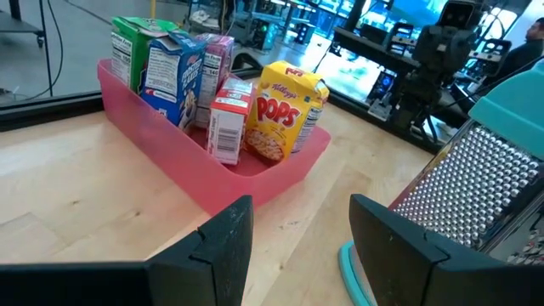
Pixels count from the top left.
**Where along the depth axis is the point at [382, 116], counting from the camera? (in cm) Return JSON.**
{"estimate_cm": 69.5}

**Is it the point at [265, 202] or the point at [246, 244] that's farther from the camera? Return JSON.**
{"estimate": "point at [265, 202]"}

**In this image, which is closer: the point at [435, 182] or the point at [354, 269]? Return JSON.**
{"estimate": "point at [435, 182]"}

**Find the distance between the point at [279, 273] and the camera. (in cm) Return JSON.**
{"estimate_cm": 24.4}

